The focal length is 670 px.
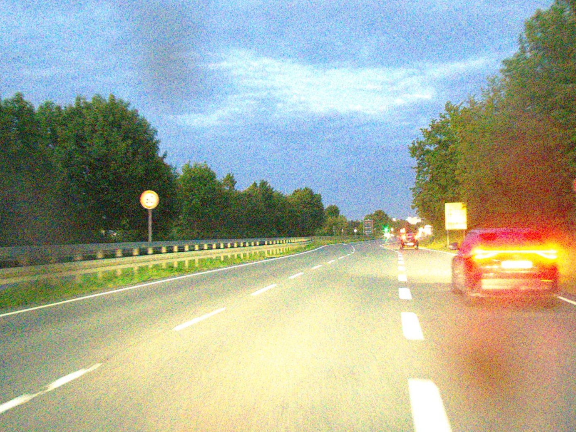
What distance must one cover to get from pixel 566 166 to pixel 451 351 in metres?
32.5

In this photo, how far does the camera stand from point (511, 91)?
44037 mm

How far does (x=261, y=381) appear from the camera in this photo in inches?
268

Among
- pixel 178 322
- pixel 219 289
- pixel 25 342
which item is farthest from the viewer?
pixel 219 289

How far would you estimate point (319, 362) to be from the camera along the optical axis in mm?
7845

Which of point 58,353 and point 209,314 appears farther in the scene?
point 209,314

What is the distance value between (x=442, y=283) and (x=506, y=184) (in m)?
31.3

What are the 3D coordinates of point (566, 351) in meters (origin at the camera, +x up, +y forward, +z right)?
(-1.65, 8.40, 3.54)

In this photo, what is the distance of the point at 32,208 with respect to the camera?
4611cm

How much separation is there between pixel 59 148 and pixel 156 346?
164 feet

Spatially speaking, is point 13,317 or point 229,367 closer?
point 229,367

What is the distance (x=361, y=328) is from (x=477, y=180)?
45.7 m

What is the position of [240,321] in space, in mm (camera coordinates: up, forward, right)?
(-1703, 11359, -798)

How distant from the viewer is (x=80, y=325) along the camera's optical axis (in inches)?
435

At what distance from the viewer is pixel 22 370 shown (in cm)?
750

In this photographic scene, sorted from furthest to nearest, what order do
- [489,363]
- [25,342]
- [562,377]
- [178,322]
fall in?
1. [178,322]
2. [25,342]
3. [489,363]
4. [562,377]

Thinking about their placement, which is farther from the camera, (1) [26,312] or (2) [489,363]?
(1) [26,312]

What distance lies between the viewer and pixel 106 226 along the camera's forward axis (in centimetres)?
6122

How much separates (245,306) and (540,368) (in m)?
7.25

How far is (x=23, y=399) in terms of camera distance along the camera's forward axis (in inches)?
241

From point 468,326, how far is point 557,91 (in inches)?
1197

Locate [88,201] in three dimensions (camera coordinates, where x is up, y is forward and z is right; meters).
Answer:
(1.15, 55.34, -16.23)

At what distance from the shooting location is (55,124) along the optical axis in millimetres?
55689
